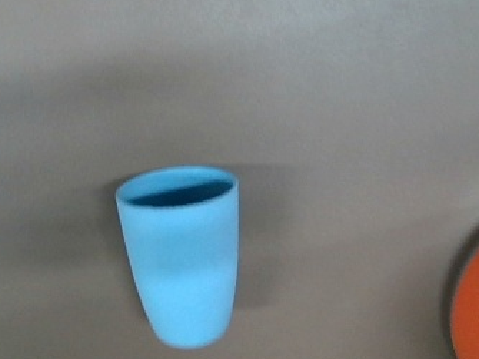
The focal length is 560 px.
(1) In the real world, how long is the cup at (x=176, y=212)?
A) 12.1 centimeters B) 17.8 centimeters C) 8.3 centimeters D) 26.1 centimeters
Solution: A
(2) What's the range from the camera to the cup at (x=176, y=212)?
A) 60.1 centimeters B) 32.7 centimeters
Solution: B
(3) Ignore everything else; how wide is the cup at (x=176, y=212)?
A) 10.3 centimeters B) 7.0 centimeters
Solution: B
